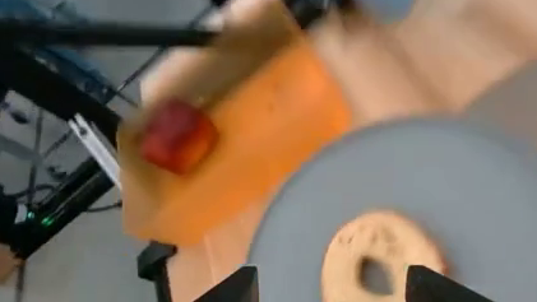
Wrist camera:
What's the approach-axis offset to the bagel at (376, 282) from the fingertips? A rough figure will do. 18 centimeters
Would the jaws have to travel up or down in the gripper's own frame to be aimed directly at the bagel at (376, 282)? down
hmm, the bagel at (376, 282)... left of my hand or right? right
